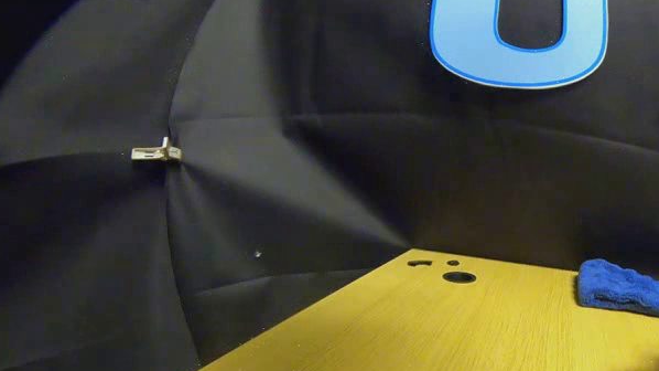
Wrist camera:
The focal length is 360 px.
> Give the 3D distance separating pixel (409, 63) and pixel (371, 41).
3.8 in
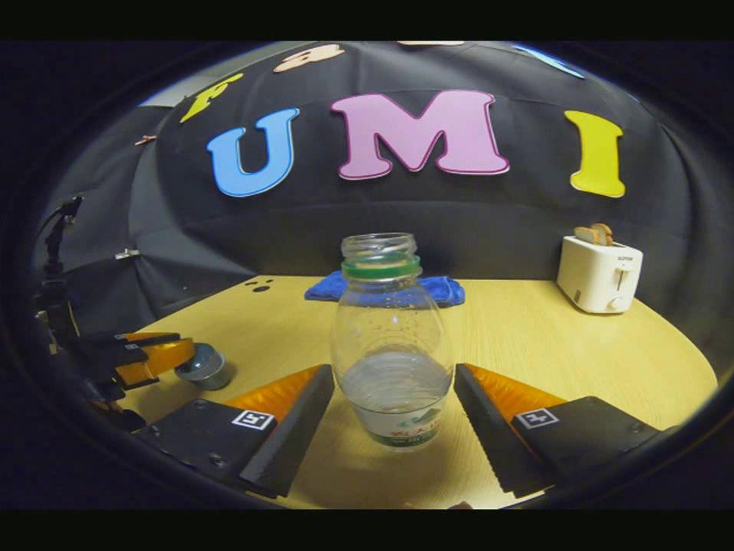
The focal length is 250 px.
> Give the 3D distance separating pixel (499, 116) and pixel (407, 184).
11.7 in
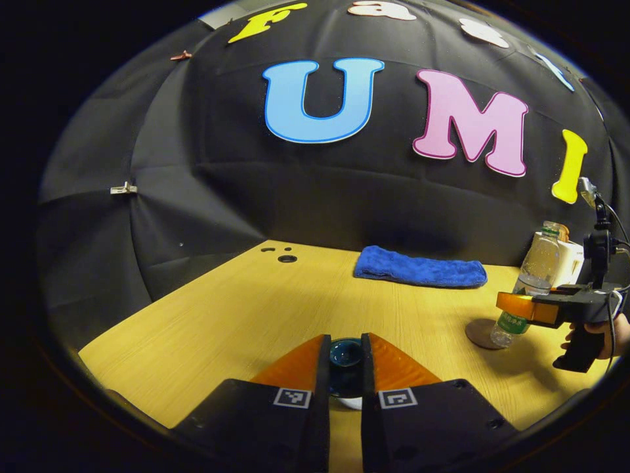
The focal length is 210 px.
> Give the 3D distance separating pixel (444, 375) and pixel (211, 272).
22.0 in
